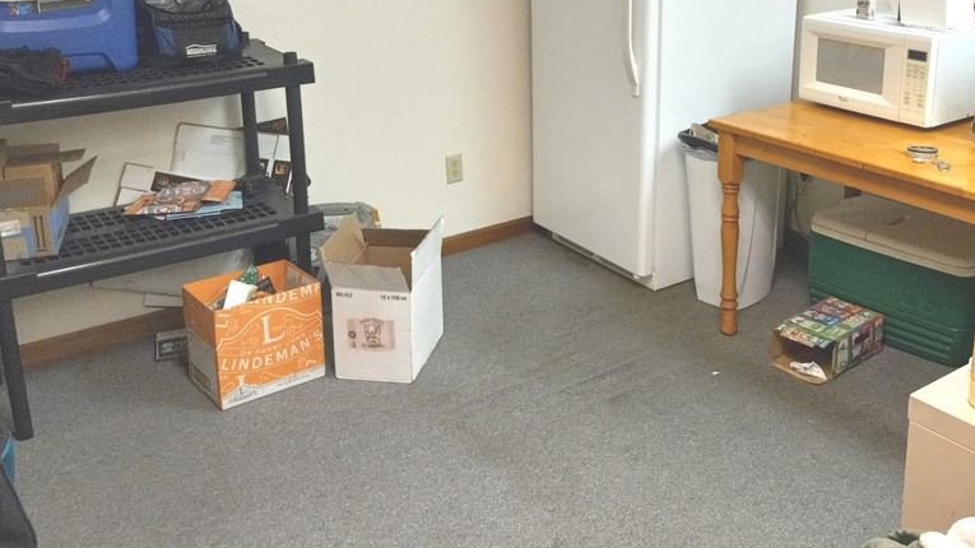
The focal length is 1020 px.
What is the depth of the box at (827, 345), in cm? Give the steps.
Endpoints: (776, 368), (875, 312)
True size ≈ 37.0 cm
Size in the image = √((875 - 776)² + (368 - 312)²) = 114 px
Depth = focal length · true size / size in the image = 1020 · 37.0 / 114 = 331.1 cm
